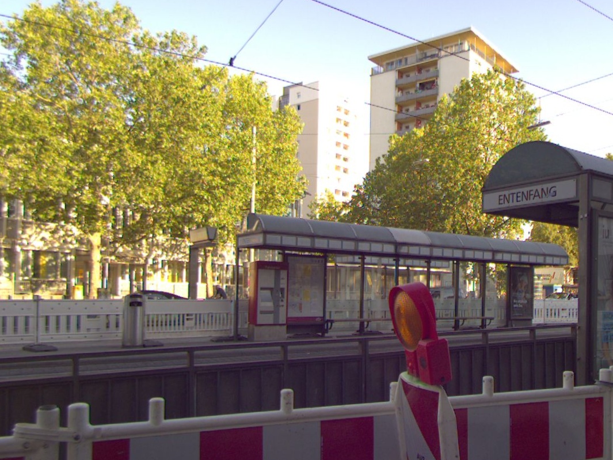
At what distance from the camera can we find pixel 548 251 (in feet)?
61.7

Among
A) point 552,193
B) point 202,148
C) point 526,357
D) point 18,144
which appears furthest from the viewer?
point 202,148

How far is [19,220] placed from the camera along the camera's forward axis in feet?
132

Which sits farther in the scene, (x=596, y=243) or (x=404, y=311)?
(x=404, y=311)

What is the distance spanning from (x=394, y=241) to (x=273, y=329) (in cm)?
398

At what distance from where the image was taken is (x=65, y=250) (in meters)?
42.8

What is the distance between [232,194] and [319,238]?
23.7 metres

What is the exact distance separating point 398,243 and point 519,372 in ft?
33.4

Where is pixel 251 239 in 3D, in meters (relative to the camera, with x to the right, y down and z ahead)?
(-1.26, 0.24, 13.84)

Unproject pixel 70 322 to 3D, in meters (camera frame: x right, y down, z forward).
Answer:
(-5.17, 2.01, 13.21)

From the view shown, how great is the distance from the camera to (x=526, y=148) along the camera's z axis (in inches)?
269

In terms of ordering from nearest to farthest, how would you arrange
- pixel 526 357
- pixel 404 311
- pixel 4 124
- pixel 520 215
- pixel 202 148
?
pixel 526 357 < pixel 520 215 < pixel 404 311 < pixel 4 124 < pixel 202 148

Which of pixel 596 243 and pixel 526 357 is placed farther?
pixel 596 243

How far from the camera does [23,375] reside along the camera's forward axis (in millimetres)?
9583

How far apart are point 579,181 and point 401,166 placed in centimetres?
4806

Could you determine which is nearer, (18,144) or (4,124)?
(4,124)

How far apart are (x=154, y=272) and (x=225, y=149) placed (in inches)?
718

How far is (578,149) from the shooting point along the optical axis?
6757 mm

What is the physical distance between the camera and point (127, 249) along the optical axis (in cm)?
4371

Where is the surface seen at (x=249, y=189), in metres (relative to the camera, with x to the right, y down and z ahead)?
(-3.66, -2.54, 39.03)

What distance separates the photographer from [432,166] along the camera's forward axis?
171ft

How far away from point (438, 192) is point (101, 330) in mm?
39316

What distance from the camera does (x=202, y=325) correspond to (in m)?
14.6
